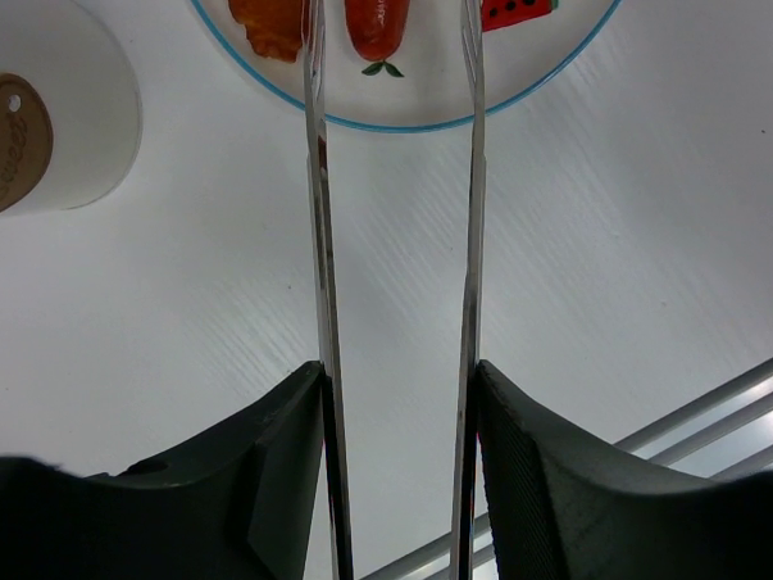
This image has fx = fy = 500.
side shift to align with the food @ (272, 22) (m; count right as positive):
-0.05
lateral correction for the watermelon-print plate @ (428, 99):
right
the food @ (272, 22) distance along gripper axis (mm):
146
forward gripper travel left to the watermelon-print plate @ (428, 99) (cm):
14
